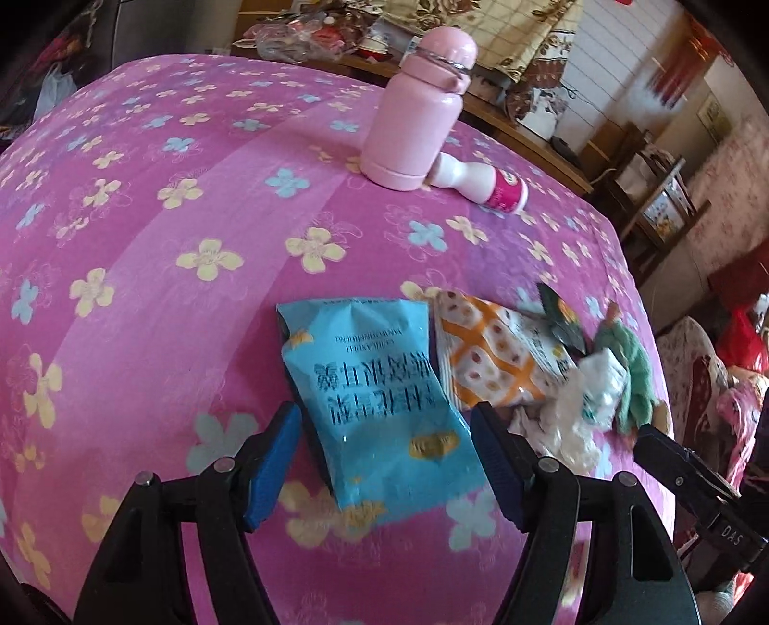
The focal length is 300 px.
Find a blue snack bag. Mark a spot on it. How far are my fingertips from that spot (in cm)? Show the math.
Where the fingertips would meet: pixel (383, 407), depth ~ 13.1 cm
Blue snack bag: pixel (399, 452), depth ~ 12.4 cm
Ahead = object depth - fingertip depth = 12.4 - 13.1 = -0.7 cm
Right of the fingertips ~ 0.7 cm
Down from the fingertips ~ 2.0 cm
Distance = sqrt(ahead**2 + right**2 + down**2) = sqrt((-0.7)**2 + 0.7**2 + 2.0**2) = 2.2 cm
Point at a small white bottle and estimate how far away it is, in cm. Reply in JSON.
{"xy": [492, 187], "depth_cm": 27.0}
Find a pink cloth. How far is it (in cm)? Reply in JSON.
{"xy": [185, 196], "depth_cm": 17.4}
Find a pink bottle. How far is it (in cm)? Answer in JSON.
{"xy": [420, 105], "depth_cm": 18.2}
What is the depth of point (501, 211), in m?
0.31
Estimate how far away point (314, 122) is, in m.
0.29
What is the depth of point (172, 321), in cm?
13.2
